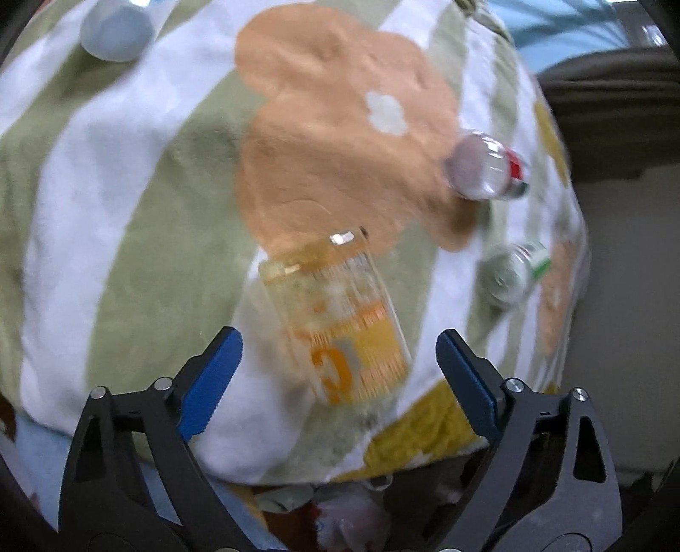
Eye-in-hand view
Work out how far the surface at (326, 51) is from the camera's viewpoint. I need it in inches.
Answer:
approx. 5.9 inches
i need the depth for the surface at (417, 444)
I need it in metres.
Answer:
approx. 0.211 metres
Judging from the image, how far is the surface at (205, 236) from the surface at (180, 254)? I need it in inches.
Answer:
approx. 0.6 inches
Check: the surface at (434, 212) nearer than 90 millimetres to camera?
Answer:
no
